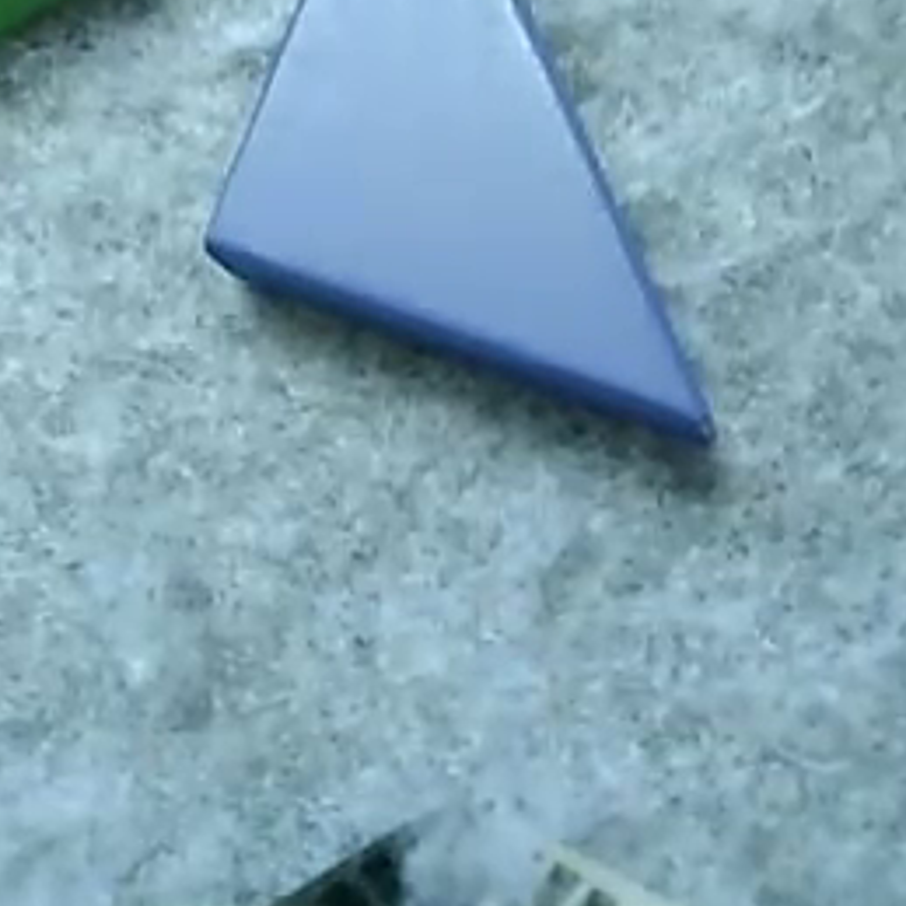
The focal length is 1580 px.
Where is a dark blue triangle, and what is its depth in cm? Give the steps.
Pixel: (418, 194)
Edge pixels: (215, 257), (563, 102)
Span in the image = √((563 − 215)² + (257 − 102)²) = 381 px
Actual span ≈ 3.2 cm
Distance = focal length × actual span ÷ span in the image = 1580 × 3.2 ÷ 381 = 13.3 cm
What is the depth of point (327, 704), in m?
0.14
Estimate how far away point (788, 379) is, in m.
0.13
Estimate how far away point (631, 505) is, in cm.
13.5
